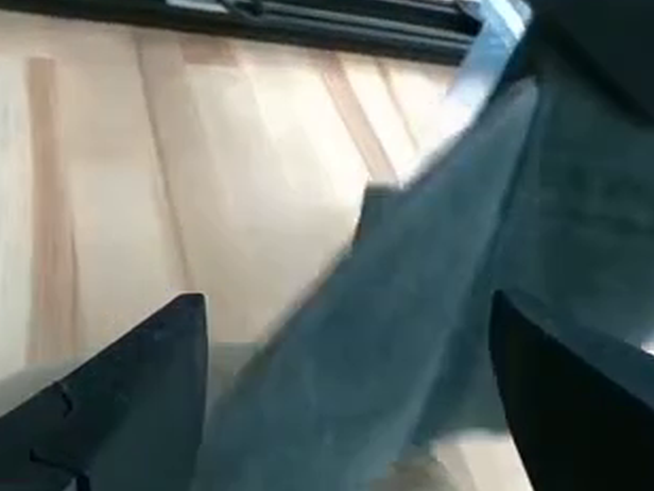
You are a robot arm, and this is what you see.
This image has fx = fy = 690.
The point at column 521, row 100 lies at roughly 120 millimeters from the camera.
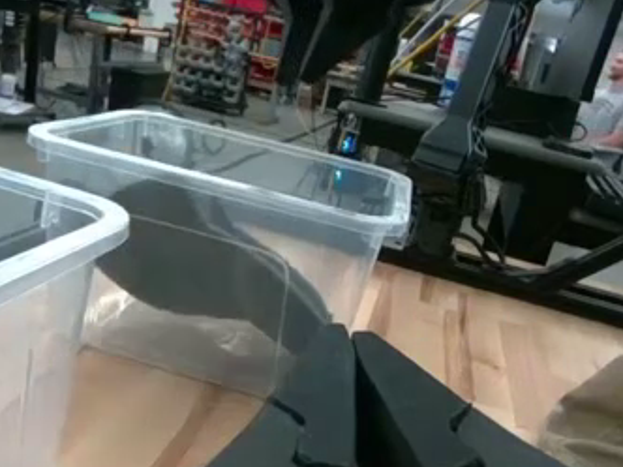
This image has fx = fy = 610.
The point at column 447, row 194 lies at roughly 666 millimeters from the camera.
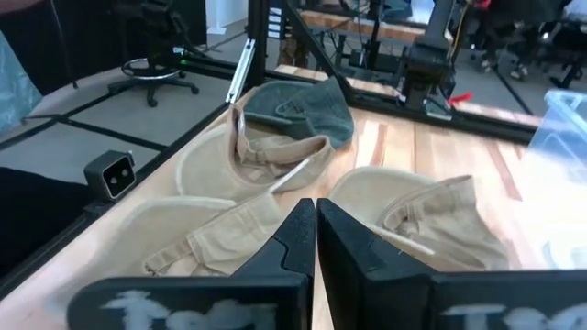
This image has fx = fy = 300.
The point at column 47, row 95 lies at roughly 2285 millimeters from the camera.
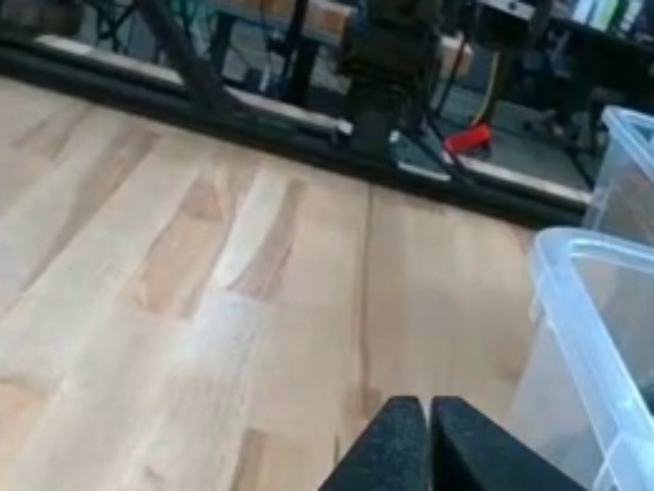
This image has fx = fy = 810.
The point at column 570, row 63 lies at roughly 4499 millimeters from the camera.
